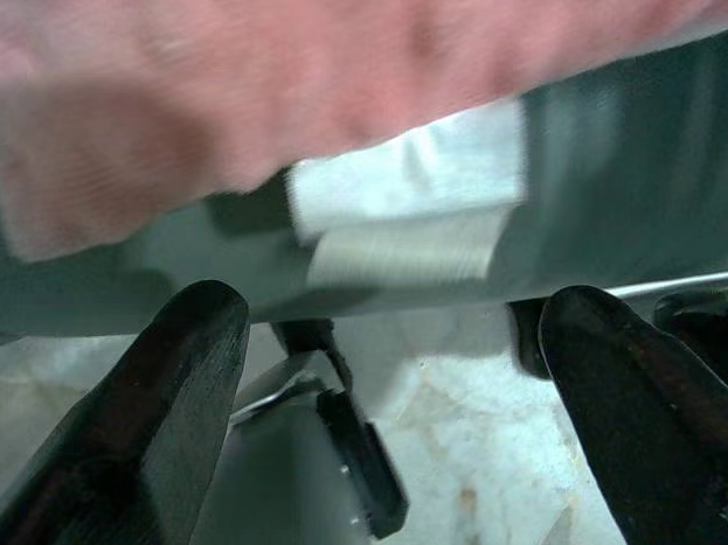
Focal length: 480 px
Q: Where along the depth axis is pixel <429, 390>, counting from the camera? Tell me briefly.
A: Around 0.612 m.
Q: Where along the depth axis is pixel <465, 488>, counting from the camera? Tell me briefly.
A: Around 0.647 m.
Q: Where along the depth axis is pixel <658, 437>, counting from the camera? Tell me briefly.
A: Around 0.066 m.
